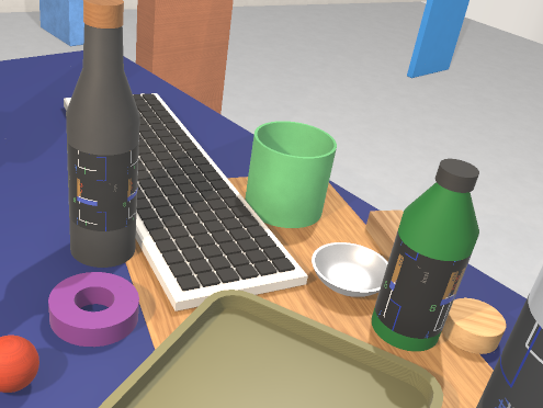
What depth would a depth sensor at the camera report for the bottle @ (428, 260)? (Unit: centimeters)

50.4

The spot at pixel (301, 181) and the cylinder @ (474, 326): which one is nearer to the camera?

cylinder @ (474, 326)

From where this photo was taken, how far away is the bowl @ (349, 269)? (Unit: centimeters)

63.4

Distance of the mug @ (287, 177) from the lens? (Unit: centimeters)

65.9

